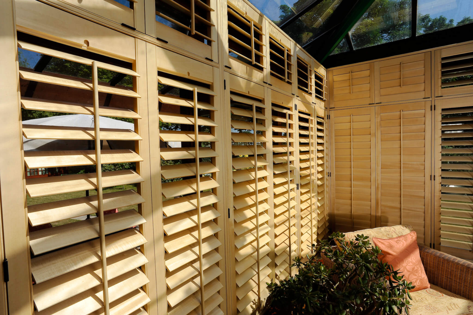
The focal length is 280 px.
how big is the orange cushion at 404,258 lengthwise
[A] 0.6 meters [B] 0.3 meters [C] 0.4 meters [D] 0.2 meters
C
